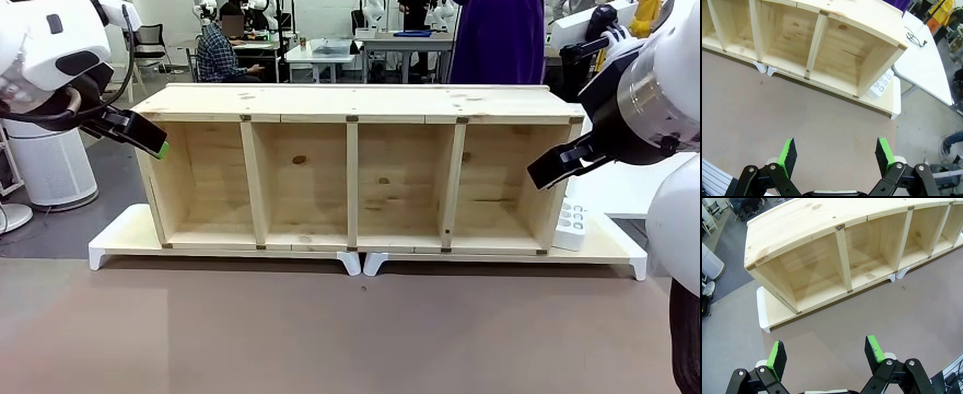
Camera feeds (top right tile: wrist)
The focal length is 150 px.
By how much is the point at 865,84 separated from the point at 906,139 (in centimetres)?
156.6

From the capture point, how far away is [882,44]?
431 mm

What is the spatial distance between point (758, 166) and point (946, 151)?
252.0 cm

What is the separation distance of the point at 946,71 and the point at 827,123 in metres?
3.556

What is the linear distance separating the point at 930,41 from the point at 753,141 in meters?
1.681

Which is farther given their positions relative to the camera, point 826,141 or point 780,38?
point 780,38

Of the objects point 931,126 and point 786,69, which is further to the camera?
point 931,126

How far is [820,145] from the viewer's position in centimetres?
48.9

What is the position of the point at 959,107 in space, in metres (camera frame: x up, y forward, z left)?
(-0.129, 2.380, -2.759)

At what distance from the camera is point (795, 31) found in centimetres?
54.5

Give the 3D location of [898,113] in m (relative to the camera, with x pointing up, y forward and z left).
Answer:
(-0.048, 0.576, -0.272)

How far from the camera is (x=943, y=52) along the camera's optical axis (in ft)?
10.352

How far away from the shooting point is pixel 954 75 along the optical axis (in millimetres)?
2676

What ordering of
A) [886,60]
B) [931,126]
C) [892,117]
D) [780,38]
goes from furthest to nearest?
[931,126]
[892,117]
[780,38]
[886,60]

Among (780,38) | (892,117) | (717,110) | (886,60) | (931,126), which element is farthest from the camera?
(931,126)

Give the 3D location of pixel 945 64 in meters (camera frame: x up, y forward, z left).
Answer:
(0.928, 2.839, -2.813)

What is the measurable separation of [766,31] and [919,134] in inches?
81.58

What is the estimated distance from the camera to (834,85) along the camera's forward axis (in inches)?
20.64

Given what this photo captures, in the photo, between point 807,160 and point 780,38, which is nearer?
point 807,160

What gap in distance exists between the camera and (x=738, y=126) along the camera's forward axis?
0.432 meters

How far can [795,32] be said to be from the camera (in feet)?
1.802

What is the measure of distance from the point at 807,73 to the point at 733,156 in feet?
1.230

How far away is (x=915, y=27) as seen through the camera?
3.966 feet
